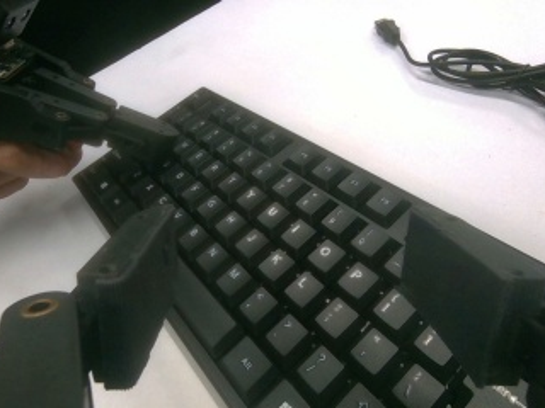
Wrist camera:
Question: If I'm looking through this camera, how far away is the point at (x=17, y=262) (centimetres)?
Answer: 24 cm

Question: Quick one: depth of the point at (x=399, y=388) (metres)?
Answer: 0.13 m

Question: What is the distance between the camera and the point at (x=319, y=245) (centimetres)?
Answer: 18 cm

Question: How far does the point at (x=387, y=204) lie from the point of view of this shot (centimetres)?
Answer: 18 cm

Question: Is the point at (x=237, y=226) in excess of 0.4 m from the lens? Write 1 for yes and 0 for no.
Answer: 0

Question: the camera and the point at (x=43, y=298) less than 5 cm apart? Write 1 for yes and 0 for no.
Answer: 0

